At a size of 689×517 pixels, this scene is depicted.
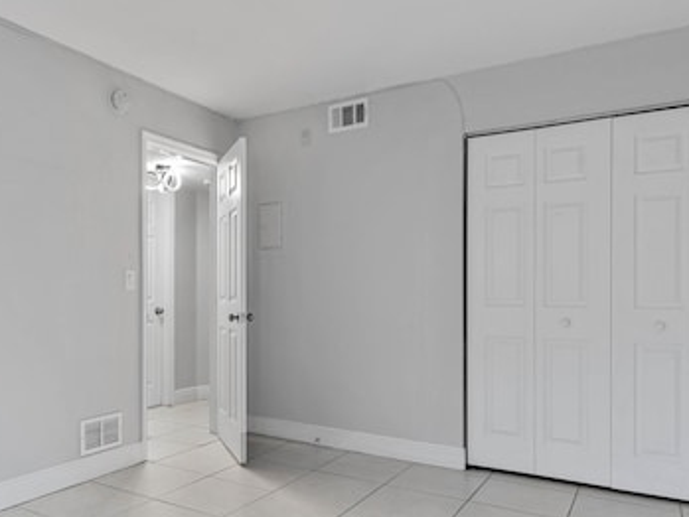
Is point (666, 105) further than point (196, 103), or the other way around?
point (196, 103)

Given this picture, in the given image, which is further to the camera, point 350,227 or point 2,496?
point 350,227

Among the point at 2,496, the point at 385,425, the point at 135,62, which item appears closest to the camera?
the point at 2,496

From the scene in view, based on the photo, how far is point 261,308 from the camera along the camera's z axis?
4438 mm

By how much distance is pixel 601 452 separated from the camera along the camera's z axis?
341 cm

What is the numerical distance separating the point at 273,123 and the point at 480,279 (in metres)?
1.96

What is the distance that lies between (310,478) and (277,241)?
1.80 meters

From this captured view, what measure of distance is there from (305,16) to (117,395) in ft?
7.91

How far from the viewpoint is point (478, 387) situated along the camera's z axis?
146 inches

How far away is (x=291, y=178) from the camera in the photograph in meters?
4.35

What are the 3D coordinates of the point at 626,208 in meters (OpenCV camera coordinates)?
(1.49, -0.26, 3.41)

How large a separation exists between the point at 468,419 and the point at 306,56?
8.04 feet

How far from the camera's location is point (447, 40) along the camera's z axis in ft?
11.0

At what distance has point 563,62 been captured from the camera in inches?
142

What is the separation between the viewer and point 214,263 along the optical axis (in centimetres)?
454

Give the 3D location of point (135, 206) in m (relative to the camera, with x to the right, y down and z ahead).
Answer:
(-1.35, -0.33, 3.51)

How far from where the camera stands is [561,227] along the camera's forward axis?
11.7 ft

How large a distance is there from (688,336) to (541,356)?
2.31 ft

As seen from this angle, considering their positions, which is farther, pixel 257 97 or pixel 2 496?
pixel 257 97

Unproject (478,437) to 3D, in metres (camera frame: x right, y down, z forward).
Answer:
(0.81, 1.13, 3.71)

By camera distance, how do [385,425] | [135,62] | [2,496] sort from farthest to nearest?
[385,425]
[135,62]
[2,496]

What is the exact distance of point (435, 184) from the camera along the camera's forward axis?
3.88 meters

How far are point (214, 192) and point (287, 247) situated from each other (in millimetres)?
792
